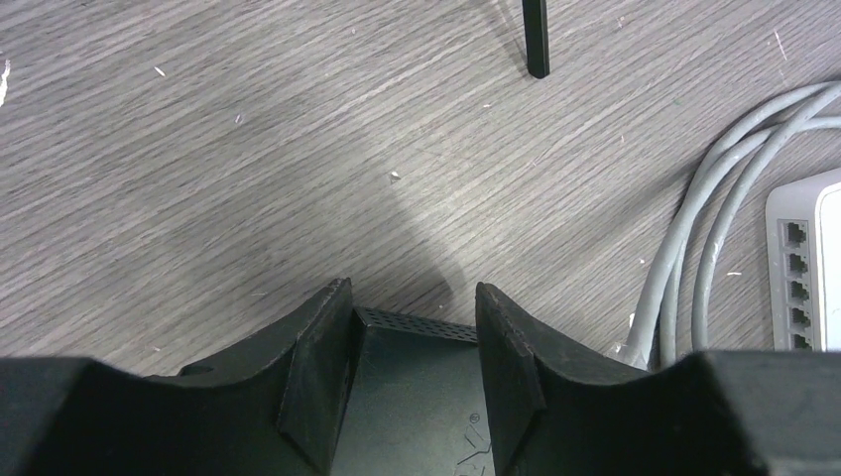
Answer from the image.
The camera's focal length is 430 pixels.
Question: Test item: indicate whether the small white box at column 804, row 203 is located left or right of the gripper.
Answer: Going by the photo, right.

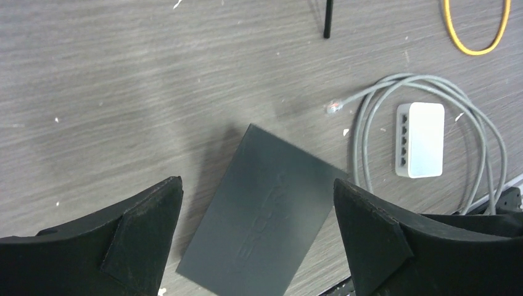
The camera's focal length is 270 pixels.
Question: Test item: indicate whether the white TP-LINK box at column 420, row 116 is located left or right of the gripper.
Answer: Going by the photo, right.

